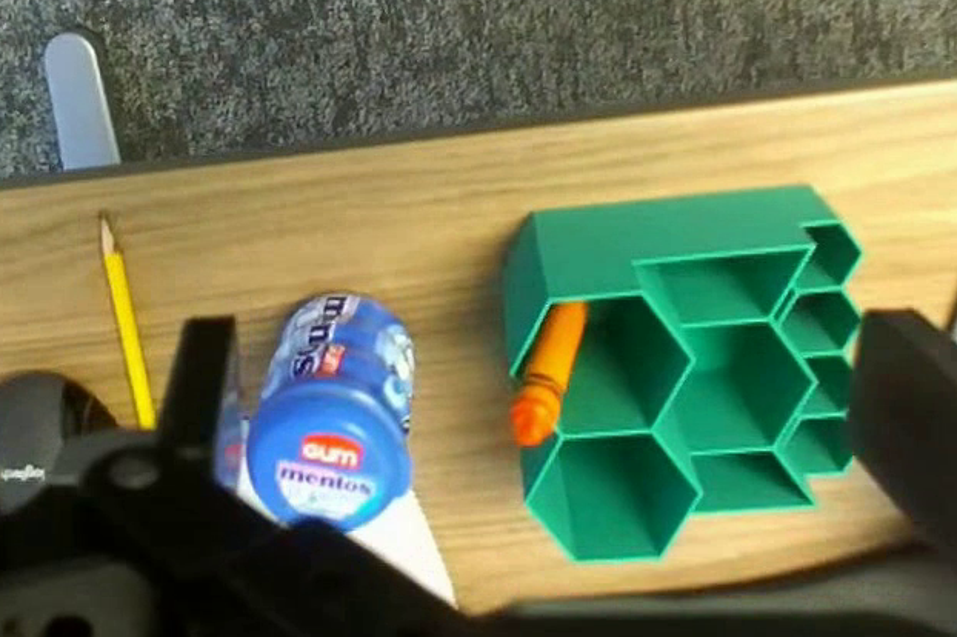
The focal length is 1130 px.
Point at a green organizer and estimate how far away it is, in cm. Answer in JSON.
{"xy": [671, 233], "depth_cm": 41.4}
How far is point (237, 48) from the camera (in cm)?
121.5
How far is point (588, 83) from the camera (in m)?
1.19
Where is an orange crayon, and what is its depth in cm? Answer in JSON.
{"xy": [548, 374], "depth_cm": 37.5}
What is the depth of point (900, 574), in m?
0.48
